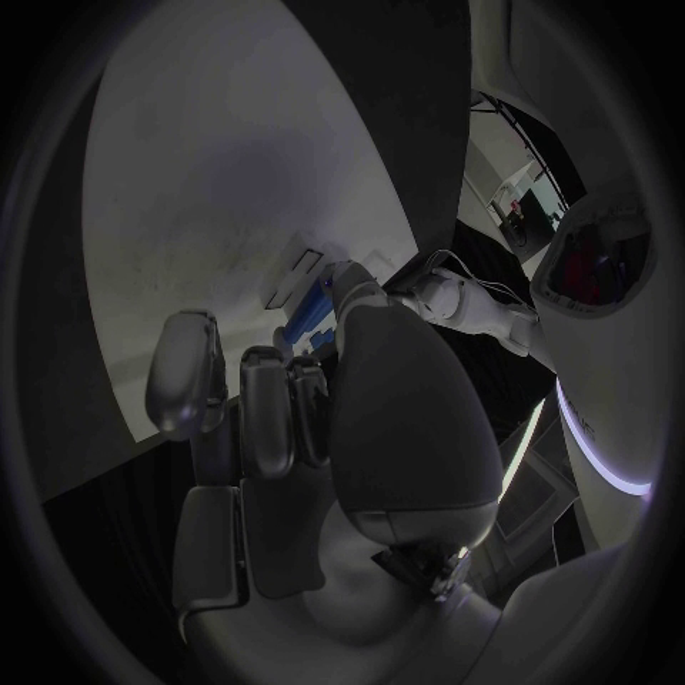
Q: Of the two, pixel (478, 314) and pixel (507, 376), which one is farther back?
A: pixel (507, 376)
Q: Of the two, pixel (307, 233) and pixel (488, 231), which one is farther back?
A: pixel (488, 231)
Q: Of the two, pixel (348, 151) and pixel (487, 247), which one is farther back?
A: pixel (487, 247)
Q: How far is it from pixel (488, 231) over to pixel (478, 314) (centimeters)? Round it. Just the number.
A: 117
